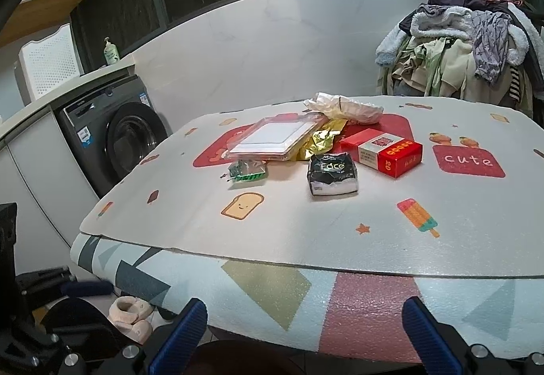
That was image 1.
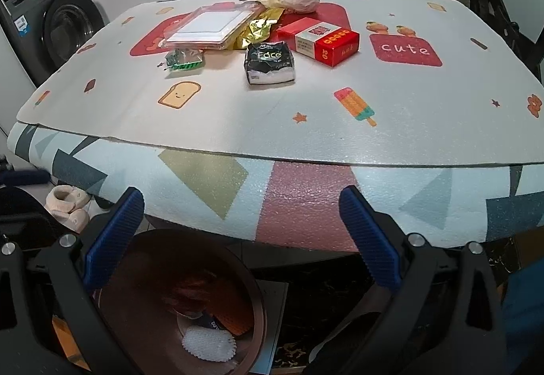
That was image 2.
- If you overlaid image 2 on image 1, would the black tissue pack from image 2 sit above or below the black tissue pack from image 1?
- above
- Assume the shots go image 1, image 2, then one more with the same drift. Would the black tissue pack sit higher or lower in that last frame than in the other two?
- higher
